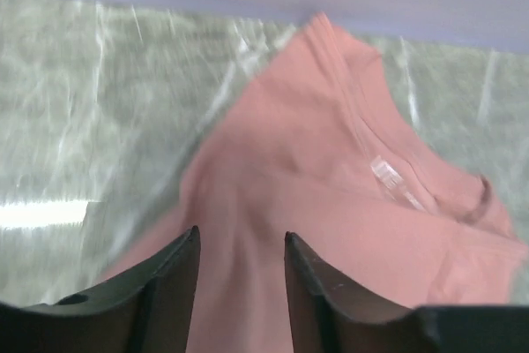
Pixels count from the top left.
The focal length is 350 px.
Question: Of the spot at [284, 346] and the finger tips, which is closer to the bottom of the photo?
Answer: the spot at [284, 346]

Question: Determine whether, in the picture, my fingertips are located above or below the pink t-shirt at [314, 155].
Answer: below

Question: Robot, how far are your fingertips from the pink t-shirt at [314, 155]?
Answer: about 8.9 centimeters

